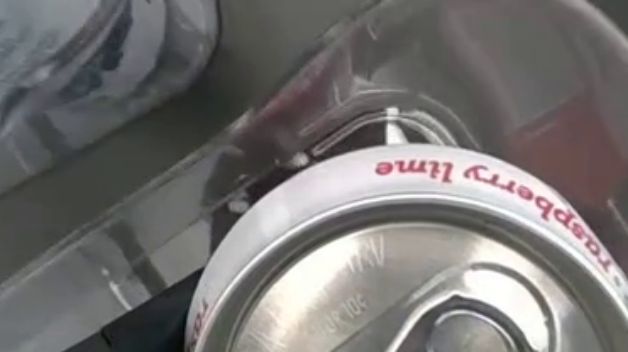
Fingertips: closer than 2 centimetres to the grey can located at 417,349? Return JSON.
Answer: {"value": false}
